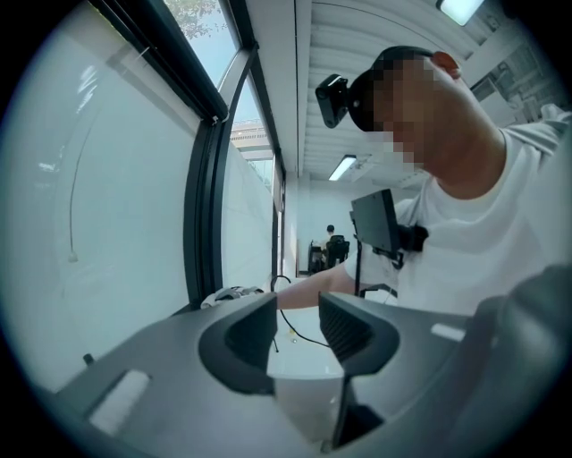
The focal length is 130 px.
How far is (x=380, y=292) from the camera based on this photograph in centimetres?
78.8

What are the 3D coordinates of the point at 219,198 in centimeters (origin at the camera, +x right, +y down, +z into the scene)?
(-22.2, -9.0, 40.2)

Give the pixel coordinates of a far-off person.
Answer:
[330,228]

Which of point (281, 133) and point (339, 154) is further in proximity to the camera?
point (339, 154)

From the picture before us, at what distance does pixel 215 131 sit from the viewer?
1.153 feet

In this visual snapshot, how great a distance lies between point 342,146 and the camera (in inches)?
72.98

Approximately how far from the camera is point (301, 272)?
2.63 metres

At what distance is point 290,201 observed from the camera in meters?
2.49

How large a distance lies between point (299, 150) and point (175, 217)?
6.462 feet

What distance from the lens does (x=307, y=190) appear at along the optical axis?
278.0 cm

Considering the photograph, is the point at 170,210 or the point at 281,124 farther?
the point at 281,124

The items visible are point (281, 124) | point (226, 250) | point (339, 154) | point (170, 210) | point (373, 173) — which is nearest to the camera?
point (170, 210)

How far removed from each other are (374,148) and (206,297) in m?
2.62

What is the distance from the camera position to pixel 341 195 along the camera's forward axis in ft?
9.70

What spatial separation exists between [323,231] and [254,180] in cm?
220.0

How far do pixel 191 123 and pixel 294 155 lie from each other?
6.152ft

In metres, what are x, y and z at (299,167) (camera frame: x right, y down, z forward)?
(0.213, -1.084, 2.379)

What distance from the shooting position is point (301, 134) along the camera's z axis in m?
1.50
